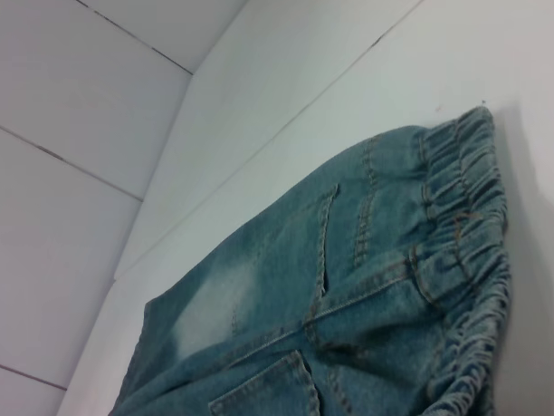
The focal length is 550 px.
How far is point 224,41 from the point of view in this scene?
117.2cm

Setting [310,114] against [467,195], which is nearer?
[467,195]

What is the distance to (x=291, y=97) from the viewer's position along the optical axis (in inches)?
25.07

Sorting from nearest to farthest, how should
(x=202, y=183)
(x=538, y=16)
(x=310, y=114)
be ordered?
(x=538, y=16), (x=310, y=114), (x=202, y=183)

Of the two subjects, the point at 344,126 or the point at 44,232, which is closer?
the point at 344,126

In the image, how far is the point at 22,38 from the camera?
1.054m

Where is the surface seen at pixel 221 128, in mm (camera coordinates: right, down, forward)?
(-86, -123, 850)

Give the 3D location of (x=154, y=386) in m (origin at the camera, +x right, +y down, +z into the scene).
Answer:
(-0.096, 0.140, 0.432)

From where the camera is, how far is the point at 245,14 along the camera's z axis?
3.668 ft

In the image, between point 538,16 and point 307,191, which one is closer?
point 538,16

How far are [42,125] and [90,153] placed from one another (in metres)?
0.096

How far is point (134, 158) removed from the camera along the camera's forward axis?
111.1cm

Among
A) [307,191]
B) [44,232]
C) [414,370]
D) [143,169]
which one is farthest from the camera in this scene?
[143,169]

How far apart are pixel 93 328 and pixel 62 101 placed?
0.438 meters

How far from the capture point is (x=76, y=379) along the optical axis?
873 mm

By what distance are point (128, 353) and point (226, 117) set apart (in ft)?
1.241

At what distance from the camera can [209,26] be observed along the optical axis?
1203 mm

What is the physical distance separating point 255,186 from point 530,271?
1.253ft

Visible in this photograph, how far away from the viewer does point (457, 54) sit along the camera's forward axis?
376 mm

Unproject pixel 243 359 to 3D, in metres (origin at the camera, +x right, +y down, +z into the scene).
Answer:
(-0.021, 0.098, 0.354)

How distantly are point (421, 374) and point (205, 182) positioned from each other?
569 mm

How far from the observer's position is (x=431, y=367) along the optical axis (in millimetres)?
239

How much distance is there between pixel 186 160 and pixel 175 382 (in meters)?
0.582
